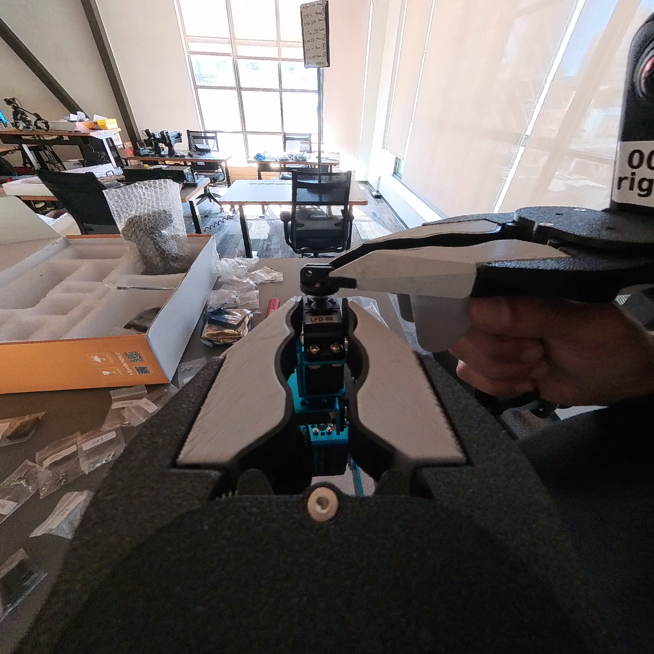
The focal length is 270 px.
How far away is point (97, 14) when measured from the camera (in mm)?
4123

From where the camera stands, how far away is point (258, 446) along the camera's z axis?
2.58 inches

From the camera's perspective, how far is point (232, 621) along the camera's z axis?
0.039m

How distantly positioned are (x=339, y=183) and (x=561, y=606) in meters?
2.285

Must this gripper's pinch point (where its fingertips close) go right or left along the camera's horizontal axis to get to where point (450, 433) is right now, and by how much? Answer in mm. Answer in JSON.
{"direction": "right", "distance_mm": 31}

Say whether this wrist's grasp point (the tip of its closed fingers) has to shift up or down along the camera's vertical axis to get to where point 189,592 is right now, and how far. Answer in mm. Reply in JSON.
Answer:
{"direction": "down", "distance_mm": 54}

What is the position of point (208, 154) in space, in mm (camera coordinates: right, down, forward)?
(-1627, -2374, 3783)

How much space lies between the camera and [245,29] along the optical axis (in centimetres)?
442.3

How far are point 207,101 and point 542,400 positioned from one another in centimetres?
656.8

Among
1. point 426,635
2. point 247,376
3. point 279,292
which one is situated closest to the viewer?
point 426,635

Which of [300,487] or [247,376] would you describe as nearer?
[247,376]

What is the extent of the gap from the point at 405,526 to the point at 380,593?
1.0 cm

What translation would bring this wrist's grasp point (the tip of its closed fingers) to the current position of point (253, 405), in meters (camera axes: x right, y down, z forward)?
(-0.020, 0.036, -0.077)

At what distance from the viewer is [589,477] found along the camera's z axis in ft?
0.608

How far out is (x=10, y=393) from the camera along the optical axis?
36.1 centimetres

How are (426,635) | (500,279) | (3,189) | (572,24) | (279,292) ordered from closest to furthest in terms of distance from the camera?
(426,635), (500,279), (279,292), (572,24), (3,189)

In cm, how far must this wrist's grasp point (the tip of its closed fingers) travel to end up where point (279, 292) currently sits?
43.0

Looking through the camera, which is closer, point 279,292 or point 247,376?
point 247,376

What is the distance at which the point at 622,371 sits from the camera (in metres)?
0.154

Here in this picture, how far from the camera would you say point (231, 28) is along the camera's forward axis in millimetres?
4402

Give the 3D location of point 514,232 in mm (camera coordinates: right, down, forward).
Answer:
(105, -53, 153)

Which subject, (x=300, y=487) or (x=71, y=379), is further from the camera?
(x=71, y=379)

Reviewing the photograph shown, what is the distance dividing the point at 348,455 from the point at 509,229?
0.530 ft

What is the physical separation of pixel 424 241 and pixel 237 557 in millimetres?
146

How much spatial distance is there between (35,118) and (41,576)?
568.6cm

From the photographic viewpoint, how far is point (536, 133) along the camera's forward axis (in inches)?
70.73

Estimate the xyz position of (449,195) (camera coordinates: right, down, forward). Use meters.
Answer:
(1.270, -1.362, 2.838)
